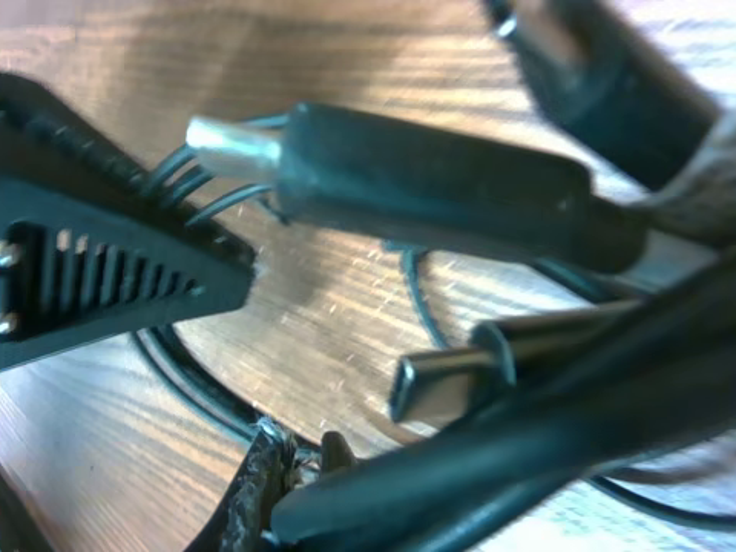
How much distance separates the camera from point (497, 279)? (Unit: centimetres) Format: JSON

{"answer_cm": 14.2}

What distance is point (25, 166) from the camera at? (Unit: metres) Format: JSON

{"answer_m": 0.096}

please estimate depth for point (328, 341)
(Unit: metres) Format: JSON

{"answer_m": 0.178}

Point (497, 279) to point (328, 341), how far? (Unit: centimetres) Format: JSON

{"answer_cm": 6.5}

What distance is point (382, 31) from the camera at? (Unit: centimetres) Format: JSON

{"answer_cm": 15.6}

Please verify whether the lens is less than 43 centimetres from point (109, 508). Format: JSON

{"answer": true}

